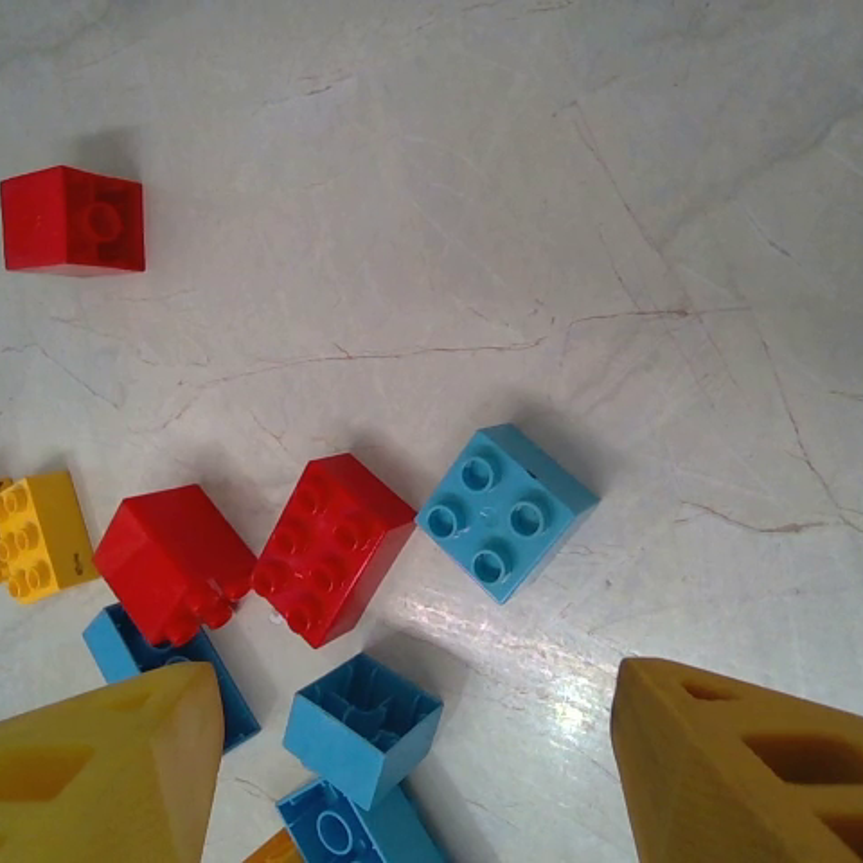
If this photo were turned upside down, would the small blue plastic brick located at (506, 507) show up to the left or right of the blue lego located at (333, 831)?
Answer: left
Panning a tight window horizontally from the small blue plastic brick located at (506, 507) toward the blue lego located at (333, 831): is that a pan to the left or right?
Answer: left
